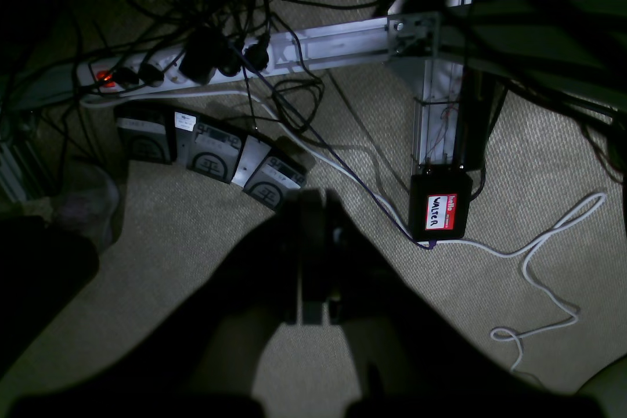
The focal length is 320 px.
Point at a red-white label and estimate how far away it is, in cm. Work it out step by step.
Position in the image: (442, 202)
Endpoints: (427, 211), (455, 212)
Span in pixels = √((455 - 427)² + (212 - 211)²) = 28 px
Real span ≈ 5.5 cm
Depth = focal length × real span / span in pixels = 320 × 5.5 / 28 = 62.9 cm
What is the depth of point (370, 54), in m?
0.493
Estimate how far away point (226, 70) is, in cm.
48.3
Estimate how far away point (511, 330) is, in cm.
89.8
